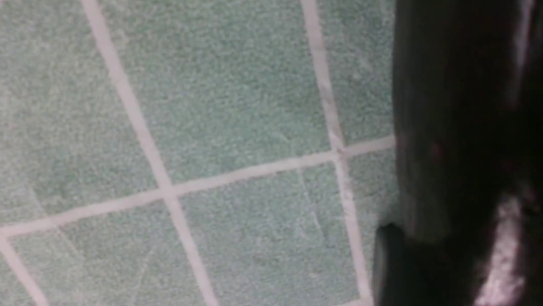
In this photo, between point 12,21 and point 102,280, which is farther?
point 102,280

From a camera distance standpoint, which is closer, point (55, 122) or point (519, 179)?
point (519, 179)

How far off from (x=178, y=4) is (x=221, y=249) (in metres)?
0.059

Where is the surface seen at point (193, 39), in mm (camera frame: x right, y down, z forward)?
(-16, -23, 95)

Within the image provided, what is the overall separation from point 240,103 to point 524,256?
0.062 metres

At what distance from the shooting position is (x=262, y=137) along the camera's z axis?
0.105 metres

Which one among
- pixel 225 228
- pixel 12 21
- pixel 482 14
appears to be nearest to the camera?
pixel 482 14

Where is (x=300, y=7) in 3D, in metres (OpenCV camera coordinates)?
(0.006, -0.029, 0.094)

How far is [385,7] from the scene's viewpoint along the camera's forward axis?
3.74 inches

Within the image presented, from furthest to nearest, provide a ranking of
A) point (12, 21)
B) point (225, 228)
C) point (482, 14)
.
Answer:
point (225, 228), point (12, 21), point (482, 14)

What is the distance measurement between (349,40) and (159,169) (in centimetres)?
5.1

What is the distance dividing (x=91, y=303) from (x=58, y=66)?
0.200 feet

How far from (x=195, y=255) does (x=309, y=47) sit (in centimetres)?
5.8

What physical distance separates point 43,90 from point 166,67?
0.025 meters

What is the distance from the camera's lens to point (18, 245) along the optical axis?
0.111 metres

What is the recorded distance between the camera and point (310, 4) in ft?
0.307

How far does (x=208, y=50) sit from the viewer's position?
0.096m

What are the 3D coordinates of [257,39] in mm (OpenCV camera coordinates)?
(-3, -23, 96)

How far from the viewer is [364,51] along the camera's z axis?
99 millimetres

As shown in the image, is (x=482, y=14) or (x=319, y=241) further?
(x=319, y=241)

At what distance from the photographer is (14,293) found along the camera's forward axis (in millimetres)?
117

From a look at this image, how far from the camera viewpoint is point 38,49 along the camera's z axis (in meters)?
0.093

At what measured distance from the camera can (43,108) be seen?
0.098 m
